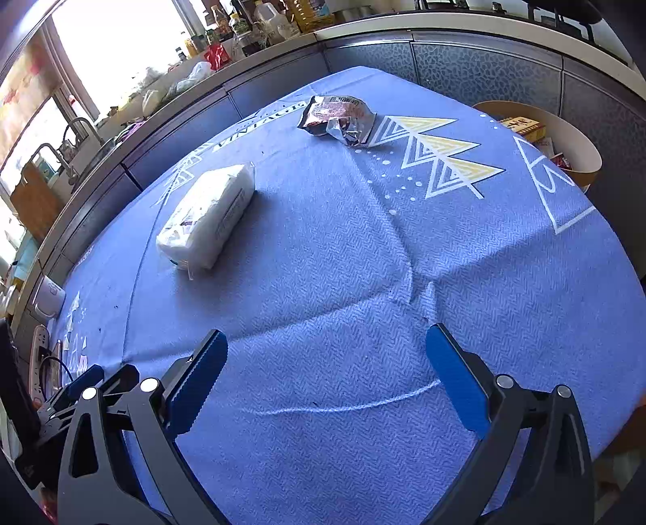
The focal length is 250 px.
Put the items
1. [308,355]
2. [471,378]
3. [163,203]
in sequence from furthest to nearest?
[163,203], [308,355], [471,378]

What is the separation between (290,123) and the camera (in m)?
0.296

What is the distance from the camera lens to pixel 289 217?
18.7cm

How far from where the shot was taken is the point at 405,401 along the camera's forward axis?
0.100 metres

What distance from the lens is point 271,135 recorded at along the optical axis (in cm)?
29.3

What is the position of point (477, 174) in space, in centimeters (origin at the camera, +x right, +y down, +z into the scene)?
(11.2, -6.7, 15.0)

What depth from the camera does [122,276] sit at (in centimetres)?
24.8

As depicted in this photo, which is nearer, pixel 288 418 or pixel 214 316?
pixel 288 418

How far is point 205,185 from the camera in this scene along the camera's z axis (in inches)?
7.93

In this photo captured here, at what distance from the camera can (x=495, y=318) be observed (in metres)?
0.103

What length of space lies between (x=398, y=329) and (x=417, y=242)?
54mm

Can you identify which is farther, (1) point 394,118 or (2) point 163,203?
(2) point 163,203

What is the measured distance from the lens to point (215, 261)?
7.30 inches

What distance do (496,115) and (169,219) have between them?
46.7 centimetres

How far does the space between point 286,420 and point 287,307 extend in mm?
67

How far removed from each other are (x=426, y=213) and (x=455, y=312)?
6.7 centimetres

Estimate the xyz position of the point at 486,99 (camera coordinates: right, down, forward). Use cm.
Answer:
(36.0, -36.9, 37.3)

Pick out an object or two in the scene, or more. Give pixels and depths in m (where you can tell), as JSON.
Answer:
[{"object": "blue tablecloth", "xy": [363, 259], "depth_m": 0.147}, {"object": "round bin", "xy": [565, 141]}, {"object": "crumpled foil snack wrapper", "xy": [337, 119], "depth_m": 0.203}]
